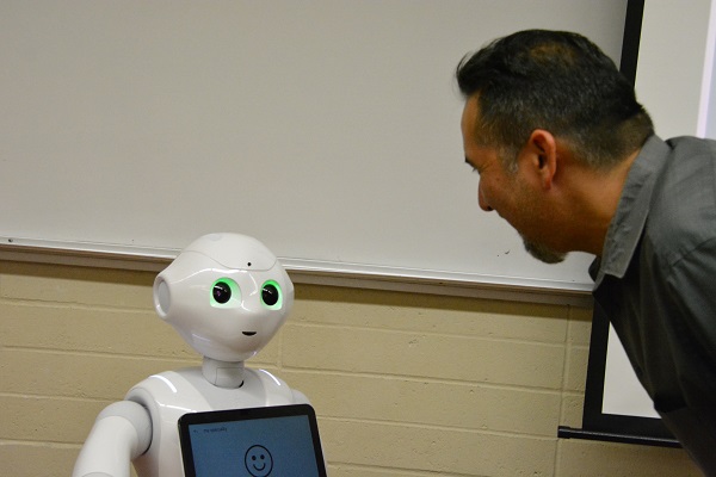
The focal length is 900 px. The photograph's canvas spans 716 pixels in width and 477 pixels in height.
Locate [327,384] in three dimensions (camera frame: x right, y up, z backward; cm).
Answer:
(-8, -37, -229)

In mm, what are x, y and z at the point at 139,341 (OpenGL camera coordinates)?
(-556, -262, -2295)

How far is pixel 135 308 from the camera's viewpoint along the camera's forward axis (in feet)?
7.54

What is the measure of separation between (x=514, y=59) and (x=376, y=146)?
0.94 m

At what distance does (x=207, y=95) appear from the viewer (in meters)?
2.29

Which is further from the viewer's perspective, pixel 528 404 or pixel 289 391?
pixel 528 404

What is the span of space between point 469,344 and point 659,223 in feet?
3.82

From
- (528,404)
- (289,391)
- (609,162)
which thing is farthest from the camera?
(528,404)

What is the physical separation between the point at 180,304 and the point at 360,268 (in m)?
0.80

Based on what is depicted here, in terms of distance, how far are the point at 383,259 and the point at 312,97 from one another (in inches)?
17.6

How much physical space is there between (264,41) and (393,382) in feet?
3.03

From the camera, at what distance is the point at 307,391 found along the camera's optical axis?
2285 millimetres

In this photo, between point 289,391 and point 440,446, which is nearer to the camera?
point 289,391

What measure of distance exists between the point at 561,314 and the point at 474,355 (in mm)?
241

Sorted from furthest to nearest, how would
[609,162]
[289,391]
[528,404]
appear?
[528,404]
[289,391]
[609,162]

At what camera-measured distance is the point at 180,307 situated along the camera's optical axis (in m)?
1.52

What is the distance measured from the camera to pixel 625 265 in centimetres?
123

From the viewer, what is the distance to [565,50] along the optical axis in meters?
1.35

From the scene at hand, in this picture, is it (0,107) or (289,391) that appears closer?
(289,391)

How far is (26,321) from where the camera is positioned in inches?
90.8

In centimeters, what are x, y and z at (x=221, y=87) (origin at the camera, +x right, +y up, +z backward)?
(-35, 38, -229)

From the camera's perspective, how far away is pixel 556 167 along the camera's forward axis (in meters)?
1.33

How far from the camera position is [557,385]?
2.27m
